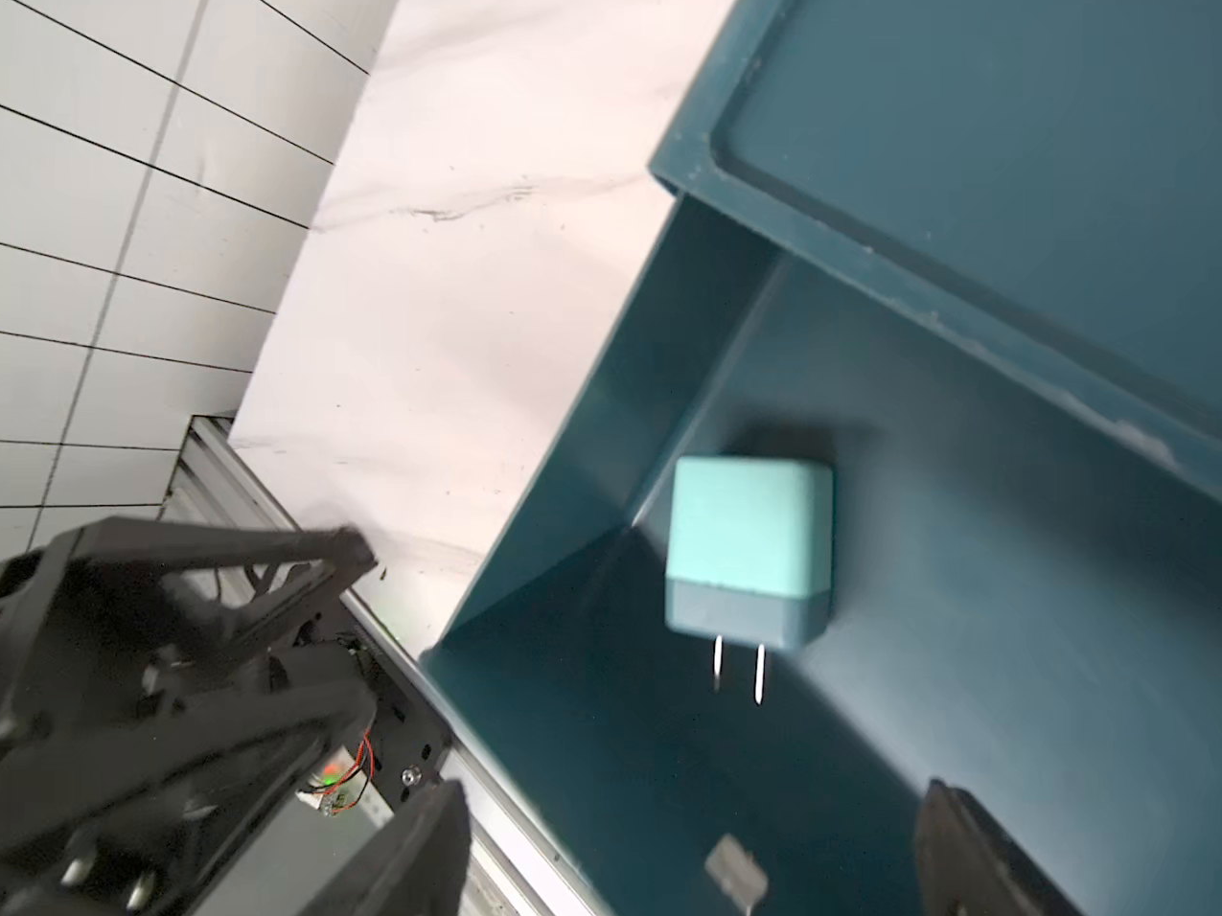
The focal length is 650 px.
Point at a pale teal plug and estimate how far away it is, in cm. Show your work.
Location: (747, 555)
Endpoints: (666, 573), (831, 584)
Apparent span = sqrt((831 - 666)^2 + (584 - 573)^2) = 165 px
Real span: about 4.4 cm
Distance = focal length * real span / apparent span = 650 * 4.4 / 165 = 17.3 cm
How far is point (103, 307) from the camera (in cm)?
51.6
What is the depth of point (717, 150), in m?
0.13
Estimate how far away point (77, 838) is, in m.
0.16
